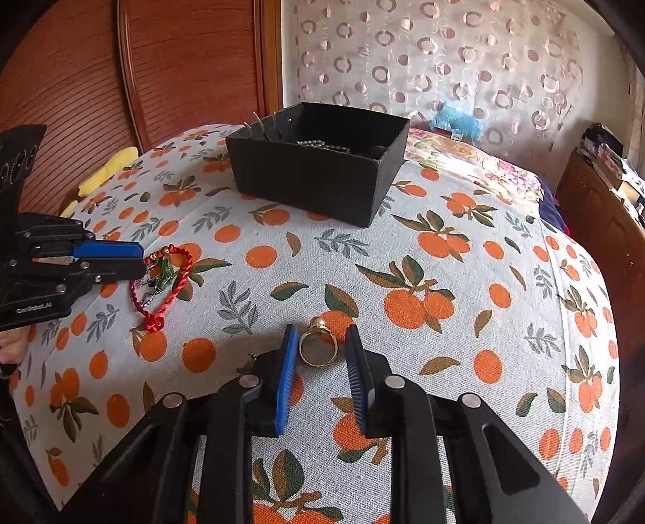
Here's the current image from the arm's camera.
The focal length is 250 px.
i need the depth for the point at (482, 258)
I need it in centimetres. Measured from the camera, the point at (482, 258) is 16.8 cm away.
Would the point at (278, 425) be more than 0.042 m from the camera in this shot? Yes
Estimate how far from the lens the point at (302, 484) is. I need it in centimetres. The depth of the point at (302, 484) is 7.8 cm.
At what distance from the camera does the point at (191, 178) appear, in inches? The depth of the point at (191, 178) is 9.6 in.
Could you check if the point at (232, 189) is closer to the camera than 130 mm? No
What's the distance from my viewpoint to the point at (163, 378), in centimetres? From where the picture was taken, the point at (163, 378) is about 10.8 cm away.
